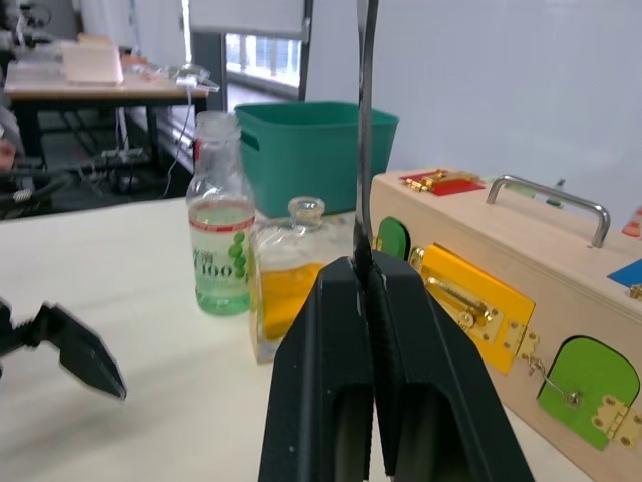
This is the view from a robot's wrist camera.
<question>Estimate the true distance between point (500, 363) and the juice bottle at (220, 245). No need to be exact.</question>
<answer>0.26 meters</answer>
<question>What's the 3D distance point (613, 431) to point (437, 236)? No need to be exact.</question>
<answer>0.19 meters</answer>
<question>point (437, 236) vs point (586, 251), which is further away</question>
<answer>Point (437, 236)</answer>
<question>point (500, 363) vs point (505, 177), which is further away</question>
<answer>Point (505, 177)</answer>
<question>From where the camera sits, does point (246, 318) lie nearer than point (613, 431)? Yes or no?</question>
<answer>No</answer>
